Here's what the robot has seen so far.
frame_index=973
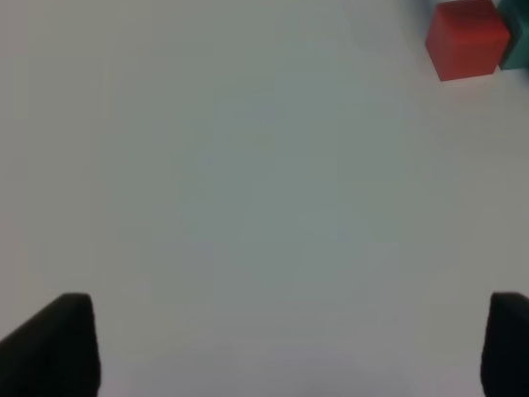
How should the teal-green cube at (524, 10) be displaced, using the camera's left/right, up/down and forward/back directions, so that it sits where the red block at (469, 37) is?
Left by 3.6 cm / down by 1.7 cm / forward by 0.1 cm.

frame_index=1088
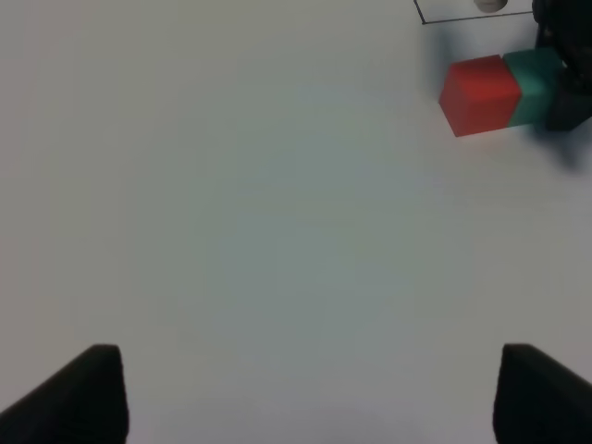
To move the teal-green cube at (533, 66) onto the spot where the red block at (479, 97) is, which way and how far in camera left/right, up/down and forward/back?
Left by 3.9 cm / down by 2.2 cm / back by 0.6 cm.

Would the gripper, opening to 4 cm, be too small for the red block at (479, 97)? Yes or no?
Yes.

